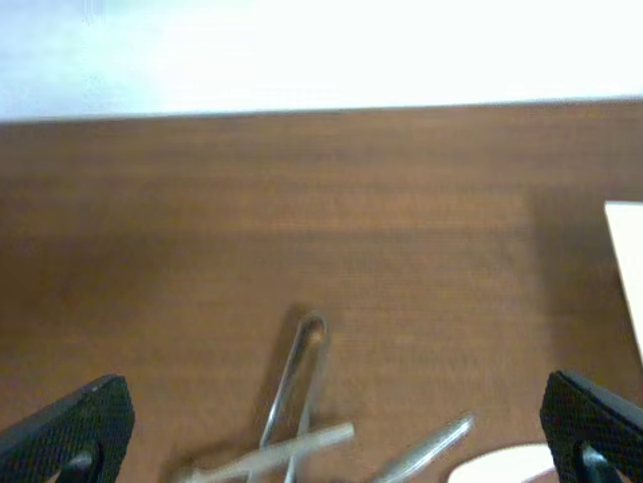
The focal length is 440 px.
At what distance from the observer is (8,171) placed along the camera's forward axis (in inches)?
18.15

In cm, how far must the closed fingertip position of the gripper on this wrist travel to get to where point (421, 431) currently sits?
23.2

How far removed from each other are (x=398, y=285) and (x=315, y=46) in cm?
22.9

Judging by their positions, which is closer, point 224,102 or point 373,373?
point 373,373

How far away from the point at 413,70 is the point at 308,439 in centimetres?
33.5

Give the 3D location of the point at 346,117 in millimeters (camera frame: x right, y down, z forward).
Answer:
(26, -128, 450)

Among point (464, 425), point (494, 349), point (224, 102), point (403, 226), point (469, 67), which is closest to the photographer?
point (464, 425)

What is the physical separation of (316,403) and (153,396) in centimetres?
12.3

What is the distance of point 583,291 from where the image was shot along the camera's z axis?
0.33 m

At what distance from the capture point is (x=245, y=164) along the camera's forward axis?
0.43 m

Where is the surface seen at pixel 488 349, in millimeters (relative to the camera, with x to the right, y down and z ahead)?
(125, 80, 318)

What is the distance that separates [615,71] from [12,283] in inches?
23.07

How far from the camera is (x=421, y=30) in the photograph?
1.237 ft

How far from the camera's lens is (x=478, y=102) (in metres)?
0.44

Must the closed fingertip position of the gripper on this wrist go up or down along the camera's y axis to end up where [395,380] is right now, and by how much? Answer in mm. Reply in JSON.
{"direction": "down", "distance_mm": 67}

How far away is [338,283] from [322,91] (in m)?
0.20

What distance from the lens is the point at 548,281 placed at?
33.9 centimetres

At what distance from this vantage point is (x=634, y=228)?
0.30 m

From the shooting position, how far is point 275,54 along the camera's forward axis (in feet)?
1.34

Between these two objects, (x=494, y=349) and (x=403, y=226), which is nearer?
(x=494, y=349)

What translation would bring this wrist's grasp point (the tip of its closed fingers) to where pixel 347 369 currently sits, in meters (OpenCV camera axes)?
(0.016, 0.061, 0.227)

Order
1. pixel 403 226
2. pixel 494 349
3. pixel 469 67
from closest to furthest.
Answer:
pixel 494 349 < pixel 403 226 < pixel 469 67

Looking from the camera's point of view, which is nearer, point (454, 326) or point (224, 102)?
point (454, 326)

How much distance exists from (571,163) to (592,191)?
34 millimetres

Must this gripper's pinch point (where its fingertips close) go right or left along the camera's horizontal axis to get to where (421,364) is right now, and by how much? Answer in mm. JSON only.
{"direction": "right", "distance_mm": 71}

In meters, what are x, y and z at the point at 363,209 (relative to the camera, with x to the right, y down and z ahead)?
(0.038, -0.028, 0.391)

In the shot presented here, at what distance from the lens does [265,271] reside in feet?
1.22
